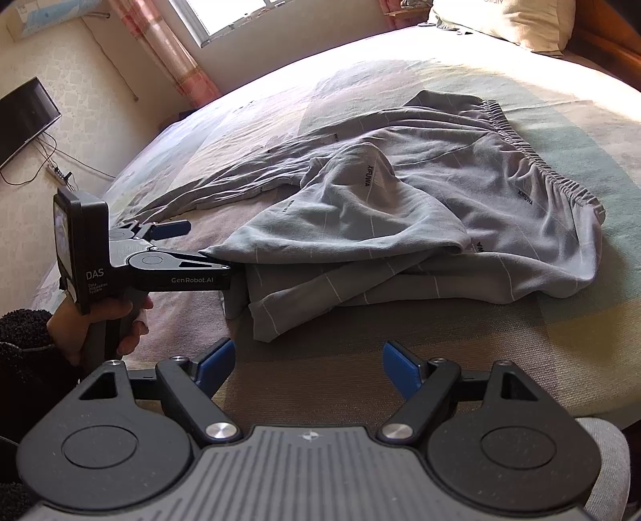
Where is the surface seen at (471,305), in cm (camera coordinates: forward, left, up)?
(18.2, -11.0, -2.0)

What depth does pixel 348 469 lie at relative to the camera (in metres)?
0.05

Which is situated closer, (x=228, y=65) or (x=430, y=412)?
(x=430, y=412)

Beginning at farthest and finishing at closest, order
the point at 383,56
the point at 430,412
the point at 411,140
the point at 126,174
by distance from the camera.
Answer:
1. the point at 126,174
2. the point at 383,56
3. the point at 411,140
4. the point at 430,412

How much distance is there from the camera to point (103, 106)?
1731 millimetres

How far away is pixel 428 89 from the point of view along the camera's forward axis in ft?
1.36

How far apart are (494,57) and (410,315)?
2.157 feet

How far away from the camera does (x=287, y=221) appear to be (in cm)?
24.2

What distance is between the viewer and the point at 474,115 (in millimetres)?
288

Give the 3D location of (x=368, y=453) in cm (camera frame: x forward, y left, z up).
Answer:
(5.0, -1.1, -3.4)

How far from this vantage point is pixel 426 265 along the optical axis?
199 millimetres

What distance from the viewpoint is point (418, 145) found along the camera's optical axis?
303mm

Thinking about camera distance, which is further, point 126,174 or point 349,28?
point 349,28

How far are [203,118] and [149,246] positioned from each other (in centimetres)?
117.4

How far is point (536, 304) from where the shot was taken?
158mm

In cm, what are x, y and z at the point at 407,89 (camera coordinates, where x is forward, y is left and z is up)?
(44.6, -17.7, 34.0)

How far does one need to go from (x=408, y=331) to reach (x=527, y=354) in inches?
3.31

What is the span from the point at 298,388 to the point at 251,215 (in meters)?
0.24

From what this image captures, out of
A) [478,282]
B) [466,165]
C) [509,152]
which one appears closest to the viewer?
[478,282]

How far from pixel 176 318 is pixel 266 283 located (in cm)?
14.9

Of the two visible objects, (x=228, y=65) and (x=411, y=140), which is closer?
(x=411, y=140)

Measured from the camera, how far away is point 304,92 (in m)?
0.68

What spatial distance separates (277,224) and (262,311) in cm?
7.3
